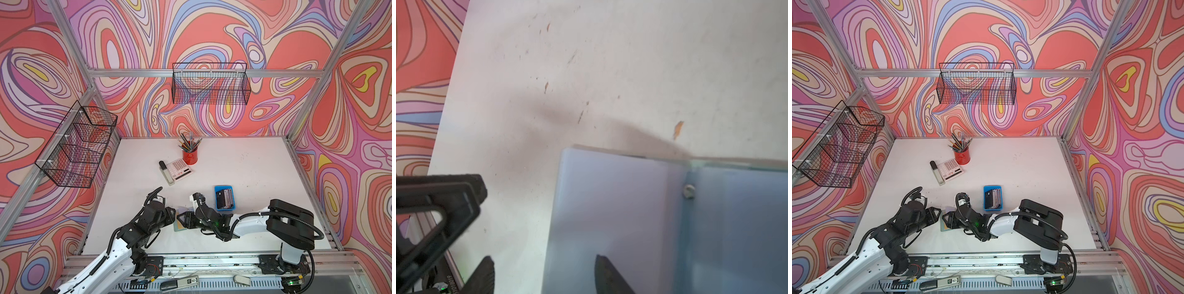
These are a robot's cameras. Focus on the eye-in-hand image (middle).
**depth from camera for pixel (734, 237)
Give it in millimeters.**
About 101mm.

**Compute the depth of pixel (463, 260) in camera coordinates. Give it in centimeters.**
About 23.5cm.

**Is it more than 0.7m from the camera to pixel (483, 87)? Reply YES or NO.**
NO.

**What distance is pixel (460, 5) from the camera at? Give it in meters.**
About 0.420m.

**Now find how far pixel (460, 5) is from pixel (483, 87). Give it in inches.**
About 11.6in.

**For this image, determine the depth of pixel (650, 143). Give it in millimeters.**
About 135mm.

